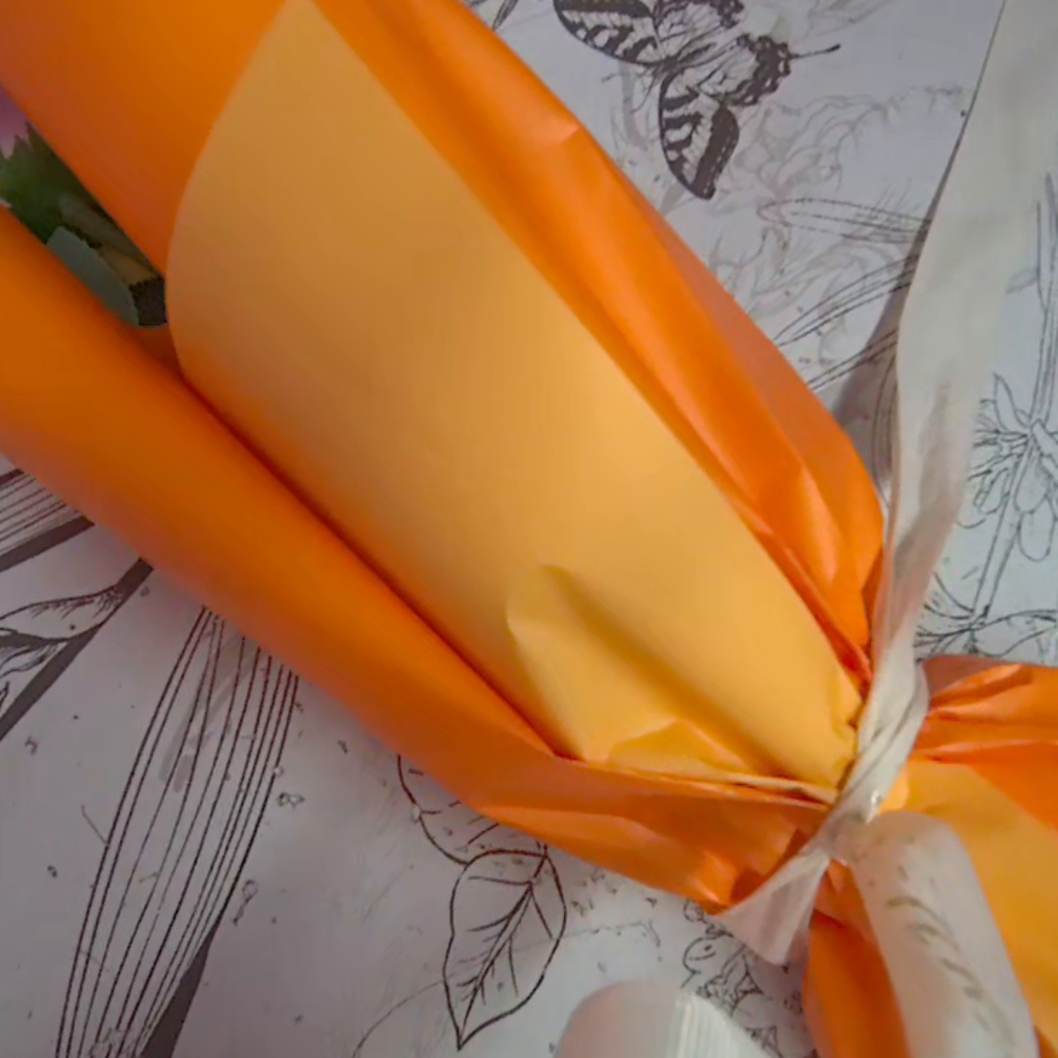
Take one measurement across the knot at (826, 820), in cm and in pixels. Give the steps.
Physical size ≈ 5.9 cm
Edge pixels: (747, 946), (921, 671)
Size in the image = sqrt((921 - 747)^2 + (946 - 671)^2) = 325 px
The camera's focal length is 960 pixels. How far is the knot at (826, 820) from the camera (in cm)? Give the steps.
Distance = focal length * physical size / size in the image = 960 * 5.9 / 325 = 17.4 cm
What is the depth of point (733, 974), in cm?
20.2
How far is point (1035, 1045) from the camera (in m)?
0.140
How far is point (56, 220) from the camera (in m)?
0.264
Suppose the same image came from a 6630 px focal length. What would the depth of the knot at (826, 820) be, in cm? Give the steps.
Distance = focal length * physical size / size in the image = 6630 * 5.9 / 325 = 120.4 cm
